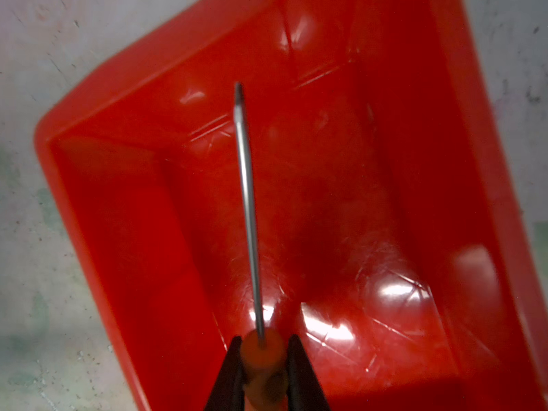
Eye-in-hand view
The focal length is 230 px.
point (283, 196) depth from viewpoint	12.6 cm
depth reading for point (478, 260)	7.0 cm
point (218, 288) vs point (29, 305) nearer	Point (218, 288)
